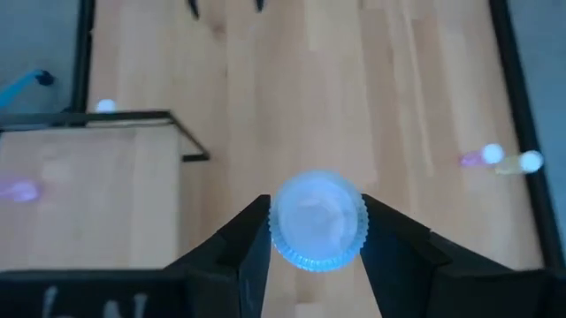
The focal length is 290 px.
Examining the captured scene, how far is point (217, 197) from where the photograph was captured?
1.469ft

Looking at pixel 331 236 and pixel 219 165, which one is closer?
pixel 331 236

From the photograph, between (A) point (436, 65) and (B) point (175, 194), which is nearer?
(B) point (175, 194)

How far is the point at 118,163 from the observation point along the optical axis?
31.1 centimetres

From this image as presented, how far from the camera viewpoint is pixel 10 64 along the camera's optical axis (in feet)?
4.388

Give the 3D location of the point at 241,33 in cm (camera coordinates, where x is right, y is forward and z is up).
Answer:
(-7.1, 50.2, 21.8)

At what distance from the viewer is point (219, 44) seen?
0.497 metres

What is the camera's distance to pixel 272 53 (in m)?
0.495

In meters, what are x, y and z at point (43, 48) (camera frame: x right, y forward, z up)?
(-1.109, 1.300, 0.501)

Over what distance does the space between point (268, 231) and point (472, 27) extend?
601 millimetres

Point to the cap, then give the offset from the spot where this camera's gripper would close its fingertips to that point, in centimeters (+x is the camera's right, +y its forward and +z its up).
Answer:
(317, 220), offset (0.0, -2.3, -0.1)

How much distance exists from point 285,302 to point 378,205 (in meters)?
0.388

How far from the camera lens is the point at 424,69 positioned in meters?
0.493

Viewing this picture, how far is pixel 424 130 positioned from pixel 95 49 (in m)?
0.587

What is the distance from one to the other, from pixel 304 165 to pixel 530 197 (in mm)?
369

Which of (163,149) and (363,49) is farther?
(363,49)

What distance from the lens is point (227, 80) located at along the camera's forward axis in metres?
0.485

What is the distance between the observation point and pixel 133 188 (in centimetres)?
30.6
